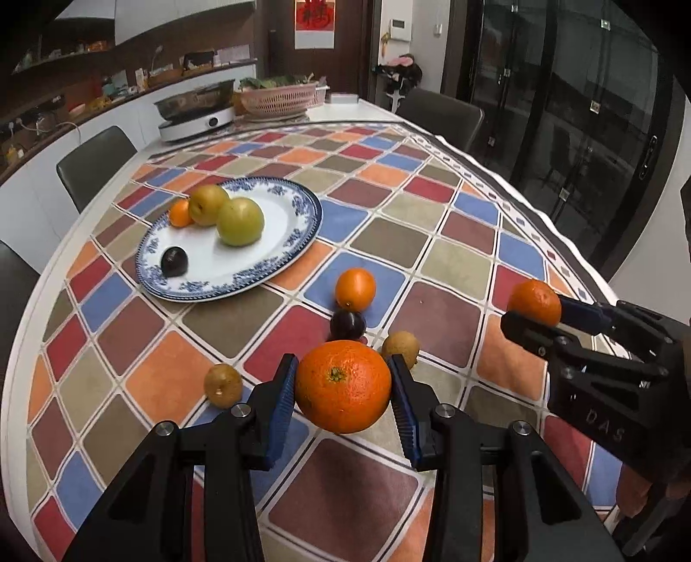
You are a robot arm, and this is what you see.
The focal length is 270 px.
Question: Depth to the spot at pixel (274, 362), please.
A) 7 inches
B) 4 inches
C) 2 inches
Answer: A

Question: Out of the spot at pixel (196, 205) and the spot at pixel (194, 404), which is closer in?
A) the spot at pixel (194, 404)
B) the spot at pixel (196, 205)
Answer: A

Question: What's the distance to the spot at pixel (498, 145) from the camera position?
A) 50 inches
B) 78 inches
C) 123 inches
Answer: A

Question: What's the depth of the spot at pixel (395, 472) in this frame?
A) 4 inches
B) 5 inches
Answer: B

